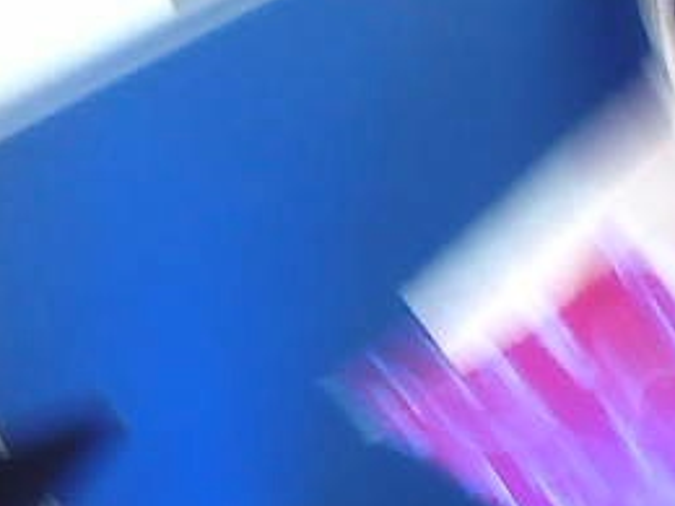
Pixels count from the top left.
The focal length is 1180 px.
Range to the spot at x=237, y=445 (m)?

0.810 m.

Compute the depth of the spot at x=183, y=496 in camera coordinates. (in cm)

79.6 cm.

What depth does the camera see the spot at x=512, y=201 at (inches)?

35.0 in.

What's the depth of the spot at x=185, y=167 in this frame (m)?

0.826 m.

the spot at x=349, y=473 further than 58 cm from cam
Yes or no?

Yes.

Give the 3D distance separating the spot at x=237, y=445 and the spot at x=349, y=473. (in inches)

3.1 in.

